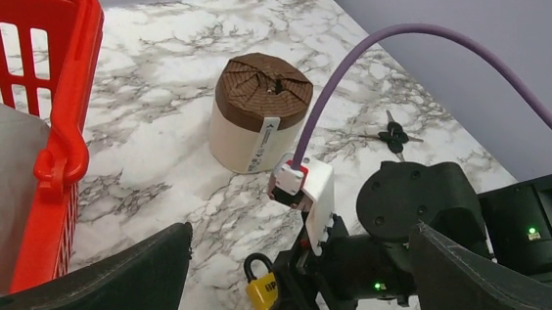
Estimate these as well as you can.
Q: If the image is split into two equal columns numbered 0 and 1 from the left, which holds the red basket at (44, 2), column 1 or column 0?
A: column 0
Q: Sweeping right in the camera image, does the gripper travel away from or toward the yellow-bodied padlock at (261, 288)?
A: away from
